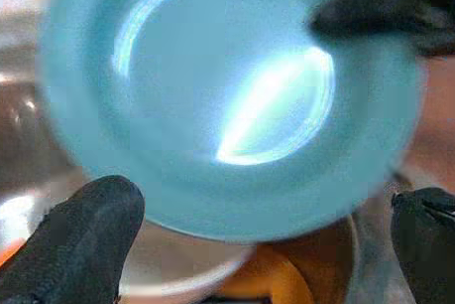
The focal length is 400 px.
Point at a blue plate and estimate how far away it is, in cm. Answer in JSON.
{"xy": [226, 76], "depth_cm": 24.9}
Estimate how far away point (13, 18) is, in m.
0.464
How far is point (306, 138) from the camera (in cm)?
24.3
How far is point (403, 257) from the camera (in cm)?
9.6
